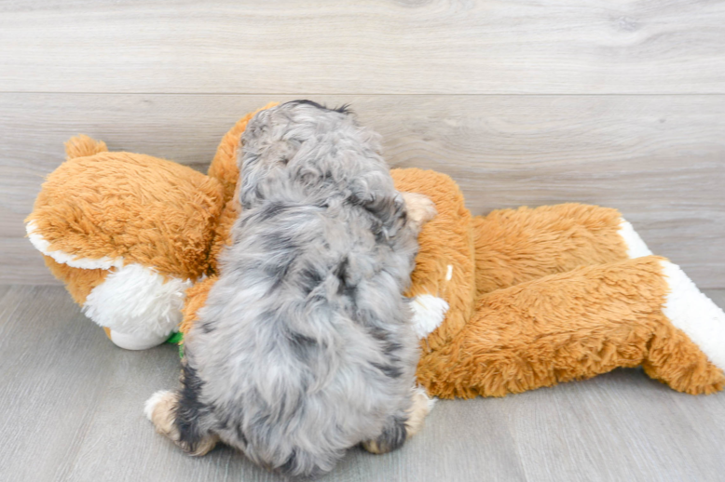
real distance the merle puppy seen at 306,304 to the stuffed fox toy seen at 457,287 (millimetres):
162
the merle puppy seen at 306,304 depth from viewpoint (millimetres):
555
sensor-to-stuffed fox toy seen at 457,287 distance (millimetres):
665
